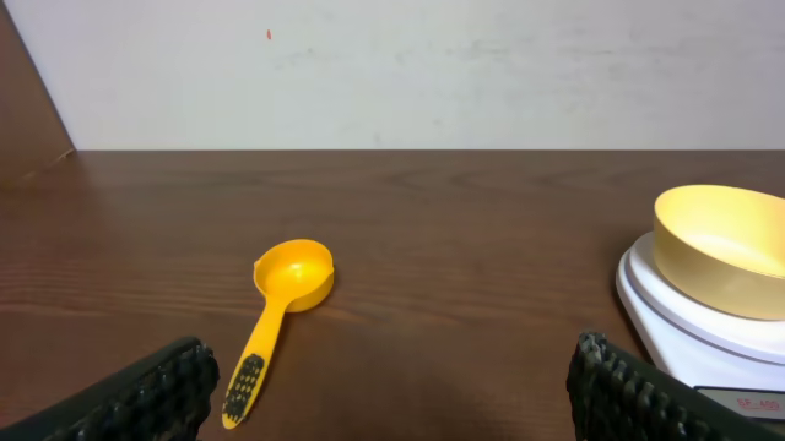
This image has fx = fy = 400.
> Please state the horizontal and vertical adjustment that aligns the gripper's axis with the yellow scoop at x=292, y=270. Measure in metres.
0.090 metres to the left and 0.121 metres down.
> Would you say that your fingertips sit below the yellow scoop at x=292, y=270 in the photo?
Yes.
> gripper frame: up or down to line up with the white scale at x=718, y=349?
Down.
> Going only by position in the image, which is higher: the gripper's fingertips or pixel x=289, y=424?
The gripper's fingertips.
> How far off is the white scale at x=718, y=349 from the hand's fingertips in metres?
0.269 metres.
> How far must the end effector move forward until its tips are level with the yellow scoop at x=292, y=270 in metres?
0.224 metres.
